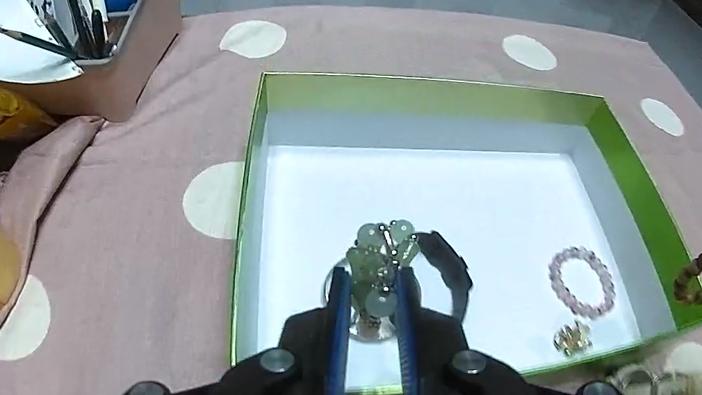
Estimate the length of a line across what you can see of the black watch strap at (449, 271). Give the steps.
True size ≈ 5.6 cm
Edge pixels: (431, 231), (467, 310)
Size in pixels = √((467 − 431)² + (310 − 231)²) = 87 px
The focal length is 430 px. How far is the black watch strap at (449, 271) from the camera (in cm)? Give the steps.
Depth = focal length × true size ÷ size in pixels = 430 × 5.6 ÷ 87 = 27.7 cm
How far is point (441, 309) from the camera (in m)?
0.261
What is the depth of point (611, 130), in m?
0.308
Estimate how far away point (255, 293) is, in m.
0.238
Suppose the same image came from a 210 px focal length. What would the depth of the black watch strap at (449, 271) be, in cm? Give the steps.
Depth = focal length × true size ÷ size in pixels = 210 × 5.6 ÷ 87 = 13.5 cm
